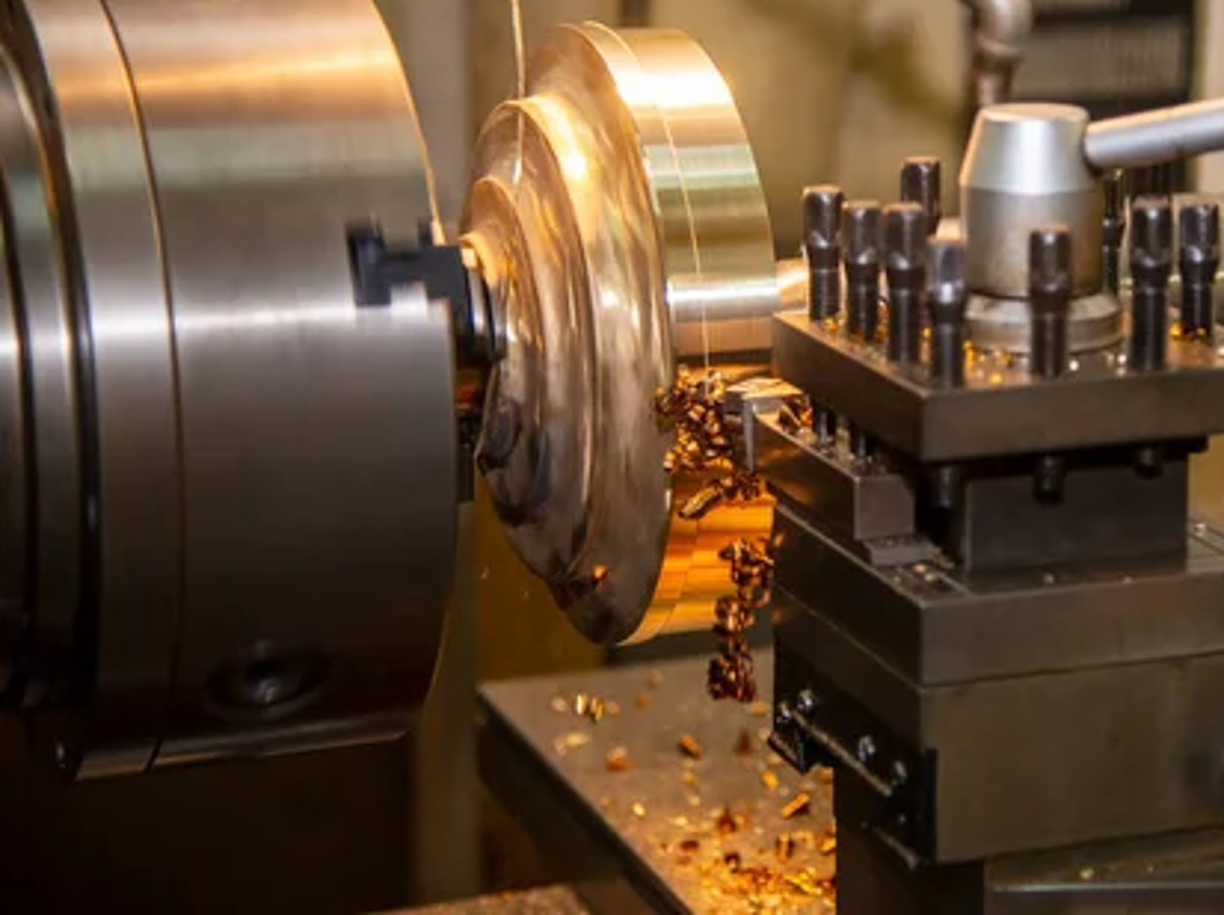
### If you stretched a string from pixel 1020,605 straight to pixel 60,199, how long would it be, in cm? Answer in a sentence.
That's roughly 33 cm.

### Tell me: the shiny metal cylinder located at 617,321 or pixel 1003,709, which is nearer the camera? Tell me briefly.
Pixel 1003,709.

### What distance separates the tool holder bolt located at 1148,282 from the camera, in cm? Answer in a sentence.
The camera is 111 cm from the tool holder bolt located at 1148,282.

